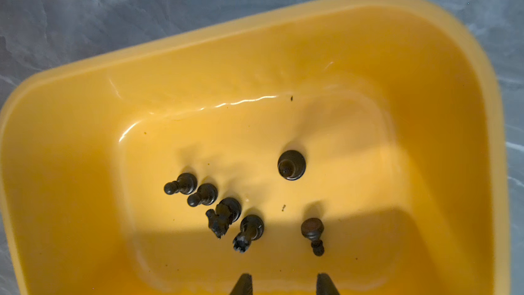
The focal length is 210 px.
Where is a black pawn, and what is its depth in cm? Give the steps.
Position in the image: (207, 193)
Endpoints: (189, 196), (217, 193)
Size in the image = √((217 − 189)² + (196 − 193)²) = 28 px
Actual size ≈ 2.1 cm
Depth = focal length × actual size / size in the image = 210 × 2.1 / 28 = 15.8 cm
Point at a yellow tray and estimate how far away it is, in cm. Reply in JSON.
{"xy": [357, 78], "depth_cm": 12.9}
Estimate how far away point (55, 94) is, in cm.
11.2
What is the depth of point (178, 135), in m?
0.161
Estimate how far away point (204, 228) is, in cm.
16.7
